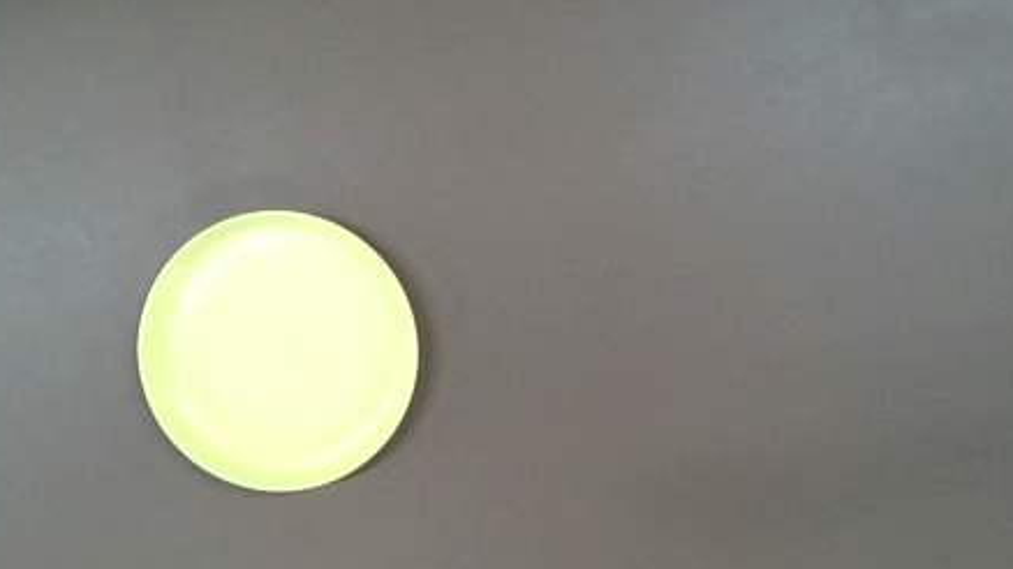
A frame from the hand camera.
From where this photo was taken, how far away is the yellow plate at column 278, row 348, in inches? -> Approximately 23.4 in
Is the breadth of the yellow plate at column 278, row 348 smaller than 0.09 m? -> No
